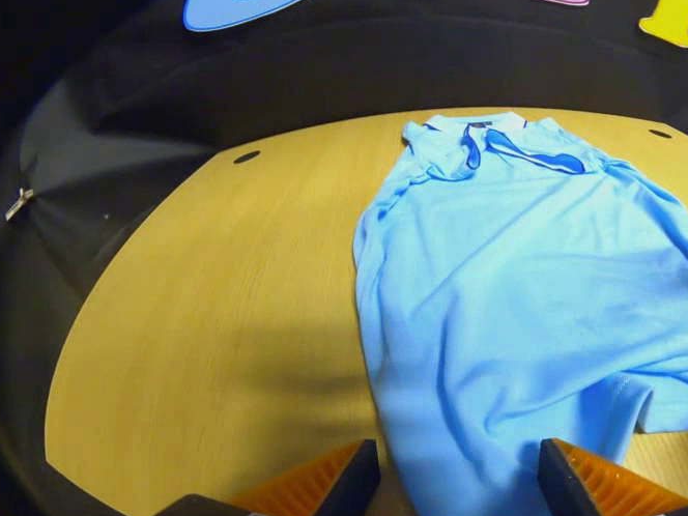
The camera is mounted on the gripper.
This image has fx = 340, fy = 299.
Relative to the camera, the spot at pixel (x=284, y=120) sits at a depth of 0.637 meters.
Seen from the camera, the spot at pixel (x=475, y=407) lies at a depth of 0.128 meters.
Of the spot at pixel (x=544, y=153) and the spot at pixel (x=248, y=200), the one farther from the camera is the spot at pixel (x=248, y=200).
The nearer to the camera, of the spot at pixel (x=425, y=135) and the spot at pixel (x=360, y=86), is the spot at pixel (x=425, y=135).
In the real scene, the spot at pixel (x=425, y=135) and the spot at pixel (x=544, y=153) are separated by 0.174 meters, point to point.
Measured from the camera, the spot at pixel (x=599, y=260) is 0.182 meters away.
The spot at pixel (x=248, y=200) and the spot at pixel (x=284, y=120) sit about 0.331 meters from each other.
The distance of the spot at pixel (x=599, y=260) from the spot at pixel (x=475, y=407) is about 0.155 meters.
